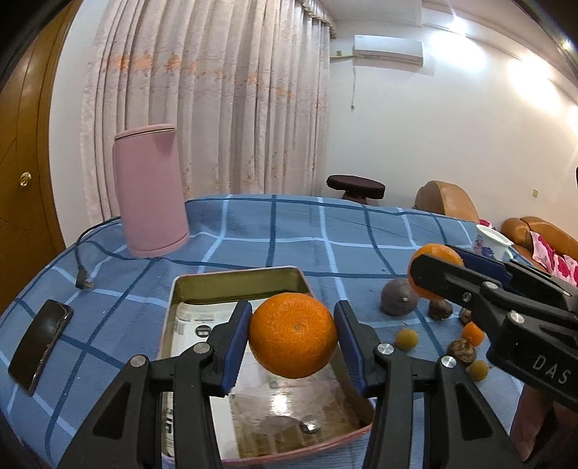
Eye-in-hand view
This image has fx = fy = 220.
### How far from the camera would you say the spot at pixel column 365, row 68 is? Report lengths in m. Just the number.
1.85

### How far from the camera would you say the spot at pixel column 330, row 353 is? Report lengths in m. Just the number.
0.10

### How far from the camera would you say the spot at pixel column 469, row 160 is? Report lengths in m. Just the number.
1.73

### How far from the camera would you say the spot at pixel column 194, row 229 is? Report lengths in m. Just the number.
0.44

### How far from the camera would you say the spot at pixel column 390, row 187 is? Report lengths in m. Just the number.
2.38

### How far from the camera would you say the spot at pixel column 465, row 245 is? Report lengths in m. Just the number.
0.44

